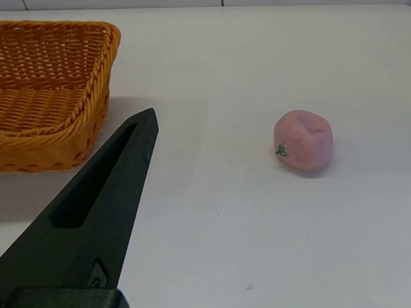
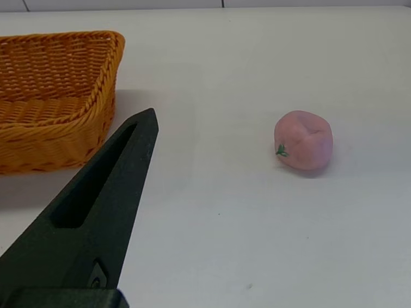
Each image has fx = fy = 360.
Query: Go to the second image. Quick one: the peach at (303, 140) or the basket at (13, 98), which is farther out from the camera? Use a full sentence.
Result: As for the basket at (13, 98) and the peach at (303, 140), the farther away is the basket.
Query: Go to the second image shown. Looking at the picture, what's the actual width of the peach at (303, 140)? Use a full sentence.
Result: The real-world width of the peach at (303, 140) is close to 2.4 inches.
